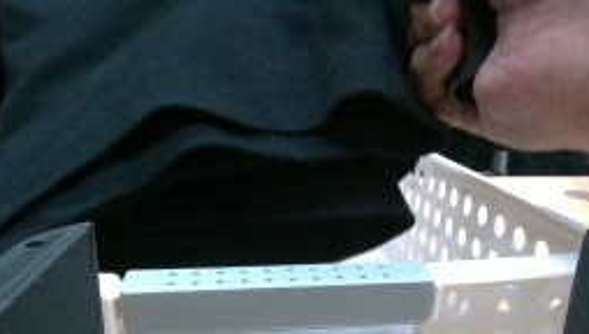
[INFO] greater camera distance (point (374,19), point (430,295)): Point (374,19)
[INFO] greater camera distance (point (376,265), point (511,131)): Point (511,131)
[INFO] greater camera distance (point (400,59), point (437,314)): Point (400,59)
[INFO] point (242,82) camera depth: 17 cm
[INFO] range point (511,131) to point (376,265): 6 cm
